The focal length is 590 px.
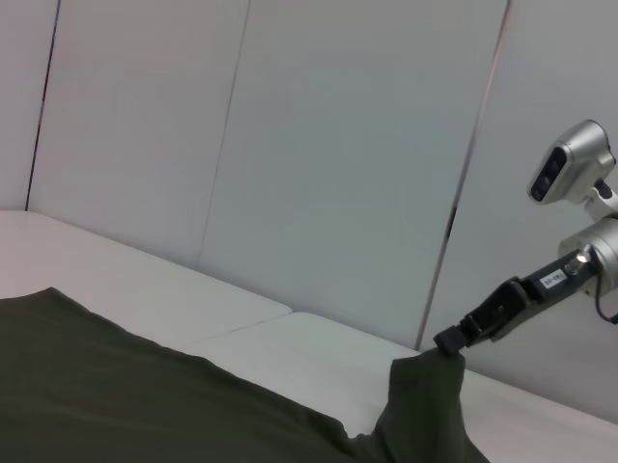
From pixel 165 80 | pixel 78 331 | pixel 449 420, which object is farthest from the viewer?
pixel 165 80

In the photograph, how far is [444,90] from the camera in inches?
31.64

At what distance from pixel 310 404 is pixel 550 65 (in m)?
0.52

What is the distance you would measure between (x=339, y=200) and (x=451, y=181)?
0.541 feet

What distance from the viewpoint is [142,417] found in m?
0.46

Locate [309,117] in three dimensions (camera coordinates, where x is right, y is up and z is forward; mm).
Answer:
(11, 180, 890)

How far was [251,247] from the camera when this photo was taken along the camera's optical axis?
94.2 cm

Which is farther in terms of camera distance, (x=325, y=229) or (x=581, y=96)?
(x=325, y=229)

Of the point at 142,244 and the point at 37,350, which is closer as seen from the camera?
the point at 37,350

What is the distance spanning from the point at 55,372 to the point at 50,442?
111 mm

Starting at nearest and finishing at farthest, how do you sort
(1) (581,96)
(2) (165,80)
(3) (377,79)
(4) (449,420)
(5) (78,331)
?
(4) (449,420)
(5) (78,331)
(1) (581,96)
(3) (377,79)
(2) (165,80)

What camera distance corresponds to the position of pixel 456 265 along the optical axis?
80.6 cm

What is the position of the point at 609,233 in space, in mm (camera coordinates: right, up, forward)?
(284, 2, 550)

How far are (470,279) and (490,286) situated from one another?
2.6cm

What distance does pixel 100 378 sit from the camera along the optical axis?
20.06 inches

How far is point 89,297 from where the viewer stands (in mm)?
717

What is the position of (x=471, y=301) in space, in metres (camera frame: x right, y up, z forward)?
(0.229, -0.089, 0.799)

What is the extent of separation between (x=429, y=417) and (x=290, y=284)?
424 mm

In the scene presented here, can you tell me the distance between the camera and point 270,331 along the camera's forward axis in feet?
2.47

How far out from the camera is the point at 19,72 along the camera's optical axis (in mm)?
1045

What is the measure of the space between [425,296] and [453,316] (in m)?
0.05

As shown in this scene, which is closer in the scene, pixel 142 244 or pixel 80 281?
pixel 80 281

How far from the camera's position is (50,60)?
1.09m
